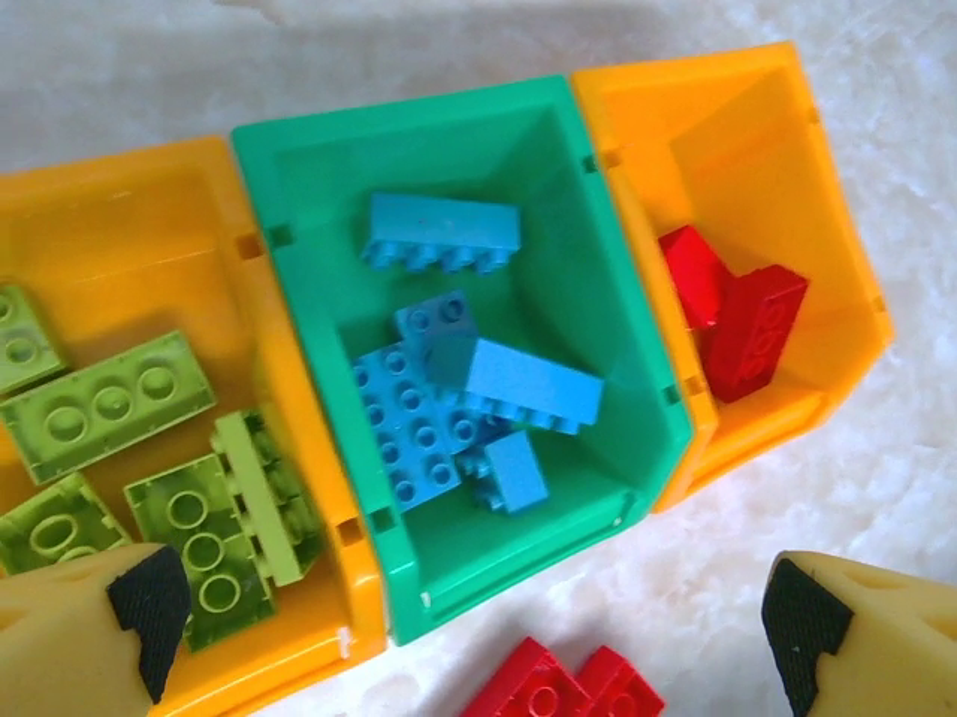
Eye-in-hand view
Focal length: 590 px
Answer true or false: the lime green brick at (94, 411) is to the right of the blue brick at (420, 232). false
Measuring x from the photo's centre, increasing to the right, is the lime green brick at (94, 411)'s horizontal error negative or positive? negative
